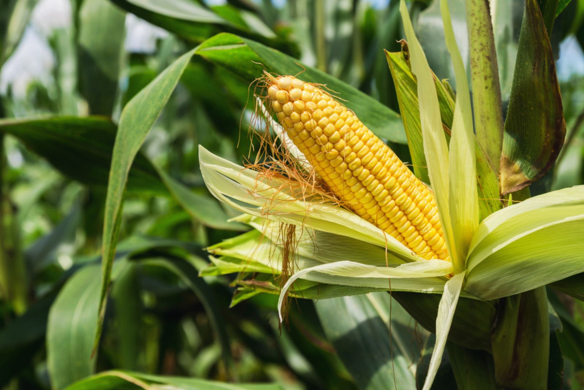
What's the range from the camera to the green husk leaf @ 271,260 in centimetres? Format: JSON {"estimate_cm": 44.2}
Depth to the green corn leaf @ 127,155, please. [centimetres] Format: JSON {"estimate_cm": 43.7}
Give me the range from the camera to the corn cob. [centimetres] Format: JSON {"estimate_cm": 39.0}
Looking at this photo, what's the depth of the surface at 515,140 in centimetres? Format: JSON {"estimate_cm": 37.9}
Find the depth of the sunlit leaf @ 446,115. [centimetres] Format: JSON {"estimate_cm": 39.7}
